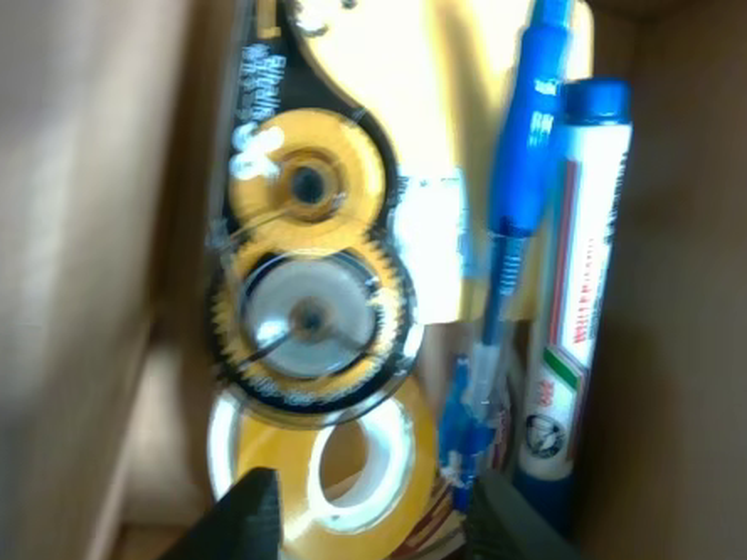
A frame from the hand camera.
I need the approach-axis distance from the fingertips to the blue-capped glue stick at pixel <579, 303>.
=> 40 millimetres.
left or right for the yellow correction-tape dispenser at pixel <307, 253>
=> Left.
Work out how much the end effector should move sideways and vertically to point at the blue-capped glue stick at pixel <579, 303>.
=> 48 millimetres right, 18 millimetres up.
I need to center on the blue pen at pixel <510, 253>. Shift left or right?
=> Right.
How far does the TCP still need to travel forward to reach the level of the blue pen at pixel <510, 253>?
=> 43 millimetres.
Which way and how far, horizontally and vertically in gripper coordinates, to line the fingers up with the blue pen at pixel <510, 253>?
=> 32 millimetres right, 29 millimetres up.
